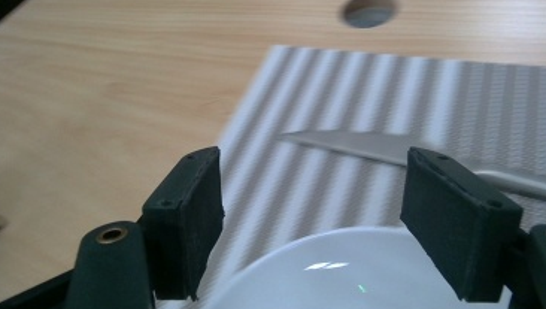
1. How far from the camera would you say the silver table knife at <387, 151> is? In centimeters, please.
19.6 centimeters
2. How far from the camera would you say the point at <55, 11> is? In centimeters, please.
46.8 centimeters
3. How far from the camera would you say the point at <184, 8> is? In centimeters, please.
36.6 centimeters
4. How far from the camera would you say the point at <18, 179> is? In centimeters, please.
28.8 centimeters
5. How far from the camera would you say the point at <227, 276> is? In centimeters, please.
18.5 centimeters
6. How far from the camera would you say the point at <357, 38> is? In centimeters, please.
25.9 centimeters
